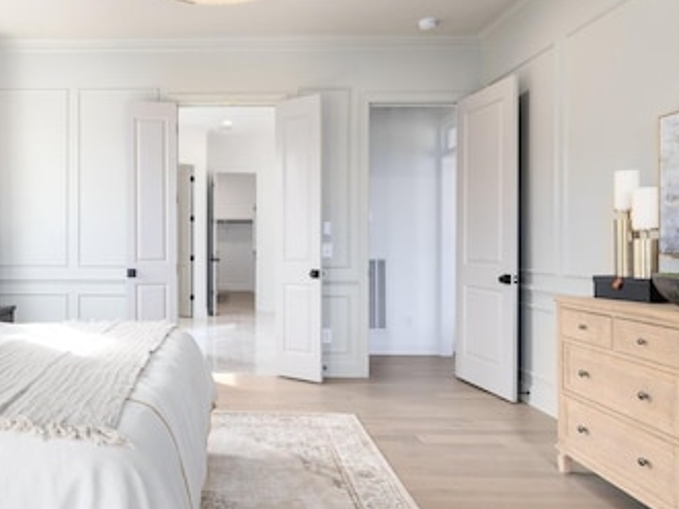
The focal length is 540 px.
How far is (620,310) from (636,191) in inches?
25.6

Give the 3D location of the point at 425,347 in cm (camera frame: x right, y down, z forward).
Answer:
(80, 96, 590)

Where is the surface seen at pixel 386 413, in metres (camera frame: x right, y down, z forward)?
(0.27, 1.08, 3.84)

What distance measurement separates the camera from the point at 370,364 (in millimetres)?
5361

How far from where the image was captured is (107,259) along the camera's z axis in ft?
14.4

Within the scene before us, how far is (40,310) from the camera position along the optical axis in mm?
4280

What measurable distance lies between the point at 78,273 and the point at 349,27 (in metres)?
3.11

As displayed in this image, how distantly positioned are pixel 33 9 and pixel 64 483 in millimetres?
3933

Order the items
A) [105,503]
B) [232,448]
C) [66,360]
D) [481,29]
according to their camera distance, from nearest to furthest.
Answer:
[105,503] → [66,360] → [232,448] → [481,29]

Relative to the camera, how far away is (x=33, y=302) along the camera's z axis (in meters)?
4.26

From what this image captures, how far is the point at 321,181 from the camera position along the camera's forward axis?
15.1ft

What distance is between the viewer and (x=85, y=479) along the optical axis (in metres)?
0.98

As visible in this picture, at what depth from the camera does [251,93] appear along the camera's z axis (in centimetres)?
464

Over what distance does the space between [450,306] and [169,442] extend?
485 cm

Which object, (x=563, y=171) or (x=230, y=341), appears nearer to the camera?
(x=563, y=171)

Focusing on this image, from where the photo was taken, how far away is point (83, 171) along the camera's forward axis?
4.32 metres

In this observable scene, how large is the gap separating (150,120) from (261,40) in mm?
1196

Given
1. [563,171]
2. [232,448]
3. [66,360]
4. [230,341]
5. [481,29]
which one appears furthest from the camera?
[230,341]

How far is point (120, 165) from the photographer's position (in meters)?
4.39

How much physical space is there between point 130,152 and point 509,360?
11.0 ft

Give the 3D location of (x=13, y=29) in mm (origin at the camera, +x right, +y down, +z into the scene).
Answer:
(-2697, -1875, 3929)

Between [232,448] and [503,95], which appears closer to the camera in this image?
[232,448]

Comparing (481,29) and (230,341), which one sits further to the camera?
(230,341)
